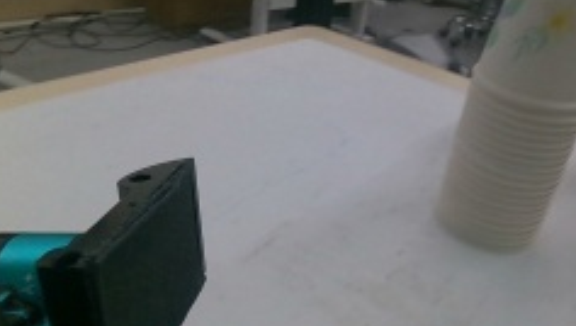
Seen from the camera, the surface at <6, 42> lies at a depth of 225.0 centimeters.
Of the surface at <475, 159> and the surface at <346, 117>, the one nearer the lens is the surface at <475, 159>.
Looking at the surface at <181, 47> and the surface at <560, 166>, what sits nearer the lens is the surface at <560, 166>.
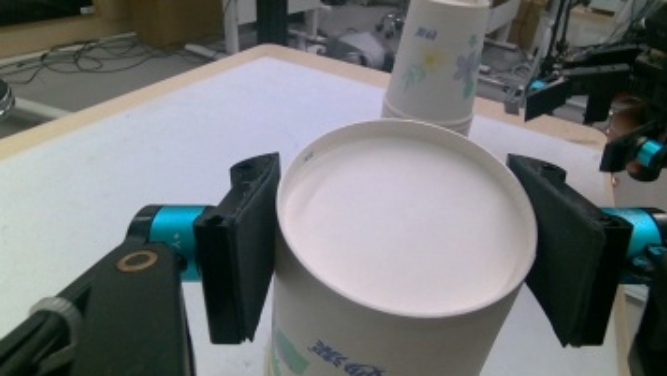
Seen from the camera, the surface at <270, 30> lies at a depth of 141.7 centimeters.
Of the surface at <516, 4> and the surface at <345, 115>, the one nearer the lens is the surface at <345, 115>.
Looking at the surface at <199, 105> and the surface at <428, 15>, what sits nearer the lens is the surface at <428, 15>.
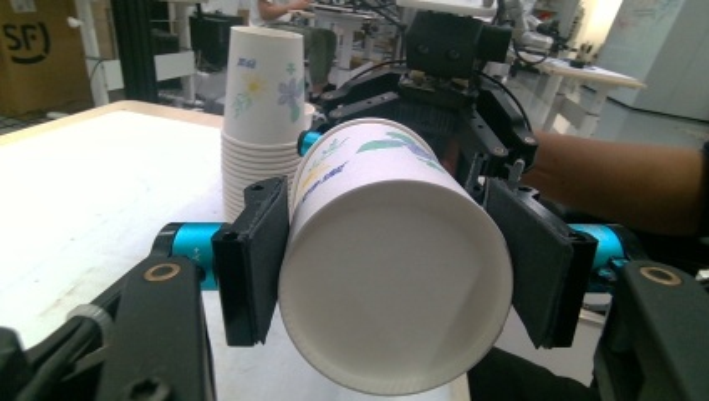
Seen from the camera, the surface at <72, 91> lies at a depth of 216.7 centimeters.
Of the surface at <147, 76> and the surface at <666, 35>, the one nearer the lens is the surface at <147, 76>.
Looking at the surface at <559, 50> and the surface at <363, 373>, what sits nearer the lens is the surface at <363, 373>.
